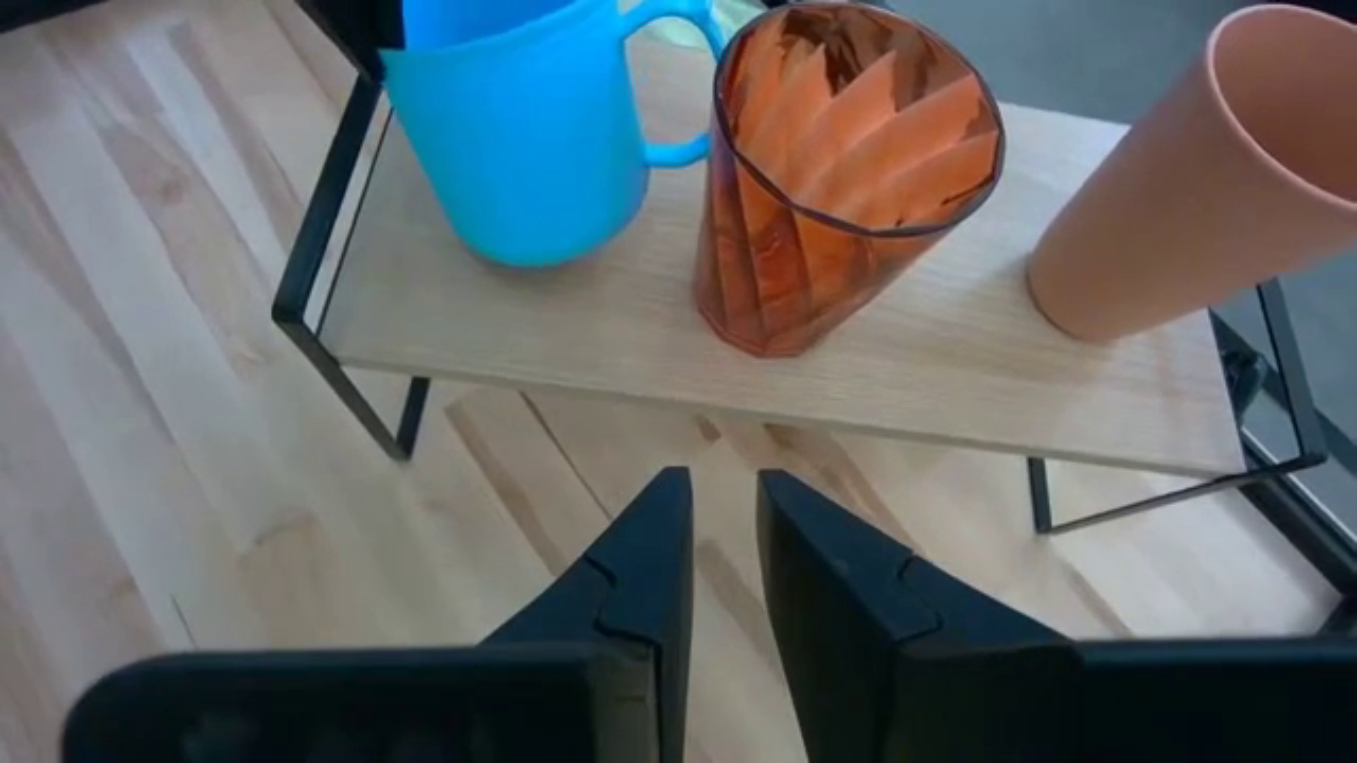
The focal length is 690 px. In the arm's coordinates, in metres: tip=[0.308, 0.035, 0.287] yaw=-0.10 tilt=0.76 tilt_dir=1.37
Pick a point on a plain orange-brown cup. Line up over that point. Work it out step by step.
Plain orange-brown cup: pixel (1213, 204)
Going straight down, the gripper lands at: (647, 619)
Gap right in the image: about 0.172 m
Gap up in the image: about 0.115 m
Image right, in the arm's axes = (cos(yaw), sin(yaw)) = (cos(-0.10), sin(-0.10)) = (0.995, -0.100)
Image up, in the arm's axes = (-sin(yaw), cos(yaw)) = (0.100, 0.995)
Move = gap right * image right + gap up * image up = 0.172 * (0.995, -0.100) + 0.115 * (0.100, 0.995) = (0.183, 0.097) m
New position = tip + move = (0.308, 0.035) + (0.183, 0.097) = (0.491, 0.132) m
Distance to move = sqrt(0.183^2 + 0.097^2) = 0.207 m
Lined up already (within 0.02 m)? 0.207 >= 0.02, so no
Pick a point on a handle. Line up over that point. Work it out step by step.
Handle: pixel (666, 155)
Going straight down, the gripper lands at: (647, 619)
Gap right in the image: about -0.005 m (measured parallel to the ground, though from here the point appears right of the landing spot)
Gap up in the image: about 0.160 m
Image right, in the arm's axes = (cos(yaw), sin(yaw)) = (cos(-0.10), sin(-0.10)) = (0.995, -0.100)
Image up, in the arm's axes = (-sin(yaw), cos(yaw)) = (0.100, 0.995)
Move = gap right * image right + gap up * image up = -0.005 * (0.995, -0.100) + 0.160 * (0.100, 0.995) = (0.011, 0.160) m
New position = tip + move = (0.308, 0.035) + (0.011, 0.160) = (0.319, 0.195) m
Distance to move = sqrt(0.011^2 + 0.160^2) = 0.160 m
Lined up already (within 0.02 m)? 0.160 >= 0.02, so no
